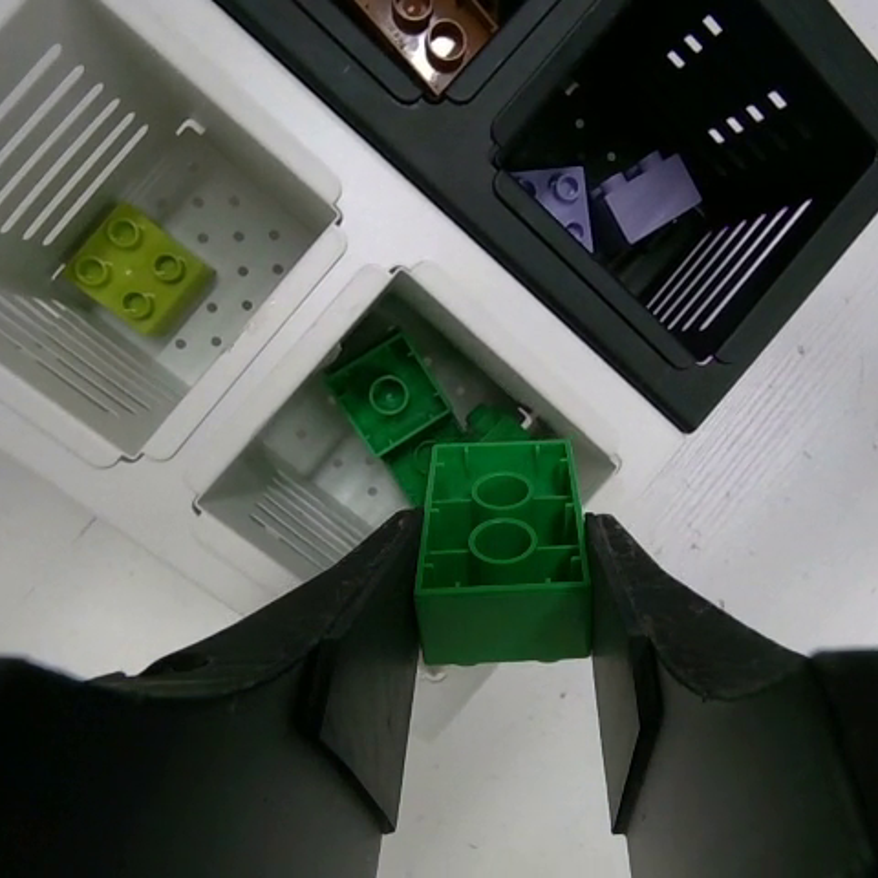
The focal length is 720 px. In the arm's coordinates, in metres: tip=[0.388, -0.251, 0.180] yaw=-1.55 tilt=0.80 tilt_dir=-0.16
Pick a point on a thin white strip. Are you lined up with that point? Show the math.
Thin white strip: pixel (53, 53)
Spot straight below the gripper: (503, 527)
Gap right in the picture ≈ -0.098 m
Gap up in the picture ≈ 0.106 m
Picture right, in the arm's axes = (cos(yaw), sin(yaw)) = (cos(-1.55), sin(-1.55)) = (0.021, -1.000)
Picture up, in the arm's axes = (-sin(yaw), cos(yaw)) = (1.000, 0.021)
Move = gap right × picture right + gap up × picture up = -0.098 × (0.021, -1.000) + 0.106 × (1.000, 0.021) = (0.104, 0.100) m
New position = tip + move = (0.388, -0.251) + (0.104, 0.100) = (0.492, -0.151) m
Length of the move = √(0.104² + 0.100²) = 0.144 m
Lined up (within 0.02 m)? 0.144 ≥ 0.02, so no
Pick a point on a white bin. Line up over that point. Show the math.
White bin: pixel (77, 114)
Spot straight below the gripper: (503, 527)
Gap right in the picture ≈ -0.103 m
Gap up in the picture ≈ 0.101 m
Picture right, in the arm's axes = (cos(yaw), sin(yaw)) = (cos(-1.55), sin(-1.55)) = (0.021, -1.000)
Picture up, in the arm's axes = (-sin(yaw), cos(yaw)) = (1.000, 0.021)
Move = gap right × picture right + gap up × picture up = -0.103 × (0.021, -1.000) + 0.101 × (1.000, 0.021) = (0.099, 0.105) m
New position = tip + move = (0.388, -0.251) + (0.099, 0.105) = (0.487, -0.146) m
Length of the move = √(0.099² + 0.105²) = 0.144 m
Already lined up (within 0.02 m)? 0.144 ≥ 0.02, so no
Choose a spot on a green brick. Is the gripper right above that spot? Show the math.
Green brick: pixel (130, 266)
Spot straight below the gripper: (503, 527)
Gap right in the picture ≈ -0.106 m
Gap up in the picture ≈ 0.067 m
Picture right, in the arm's axes = (cos(yaw), sin(yaw)) = (cos(-1.55), sin(-1.55)) = (0.021, -1.000)
Picture up, in the arm's axes = (-sin(yaw), cos(yaw)) = (1.000, 0.021)
Move = gap right × picture right + gap up × picture up = -0.106 × (0.021, -1.000) + 0.067 × (1.000, 0.021) = (0.065, 0.107) m
New position = tip + move = (0.388, -0.251) + (0.065, 0.107) = (0.453, -0.144) m
Length of the move = √(0.065² + 0.107²) = 0.125 m
Lined up (within 0.02 m)? 0.125 ≥ 0.02, so no
